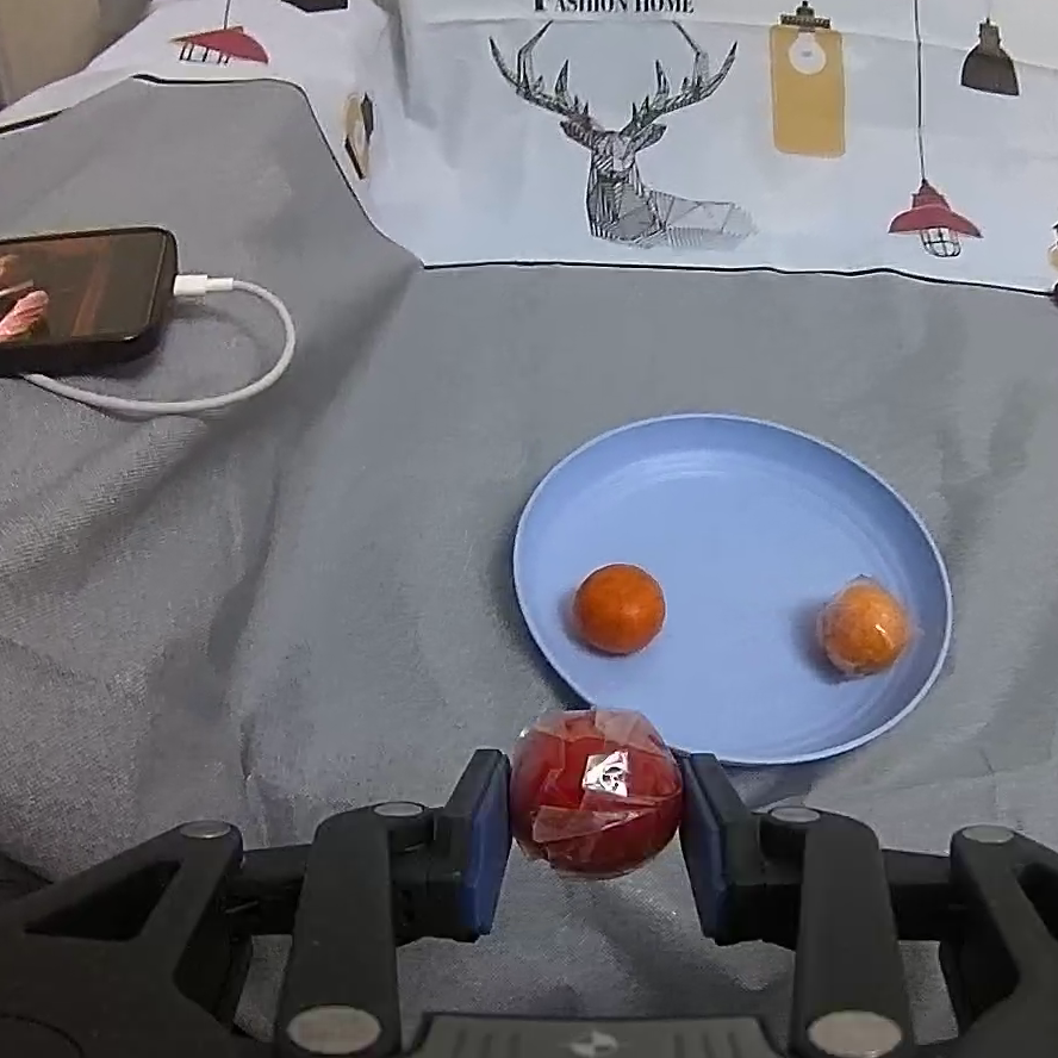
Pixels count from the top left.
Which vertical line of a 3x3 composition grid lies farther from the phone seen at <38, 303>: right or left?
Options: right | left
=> right
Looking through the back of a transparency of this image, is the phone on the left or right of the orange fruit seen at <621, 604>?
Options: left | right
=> right
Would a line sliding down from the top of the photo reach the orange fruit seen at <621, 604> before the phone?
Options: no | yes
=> no
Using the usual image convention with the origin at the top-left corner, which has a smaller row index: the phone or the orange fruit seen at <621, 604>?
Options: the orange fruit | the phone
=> the phone
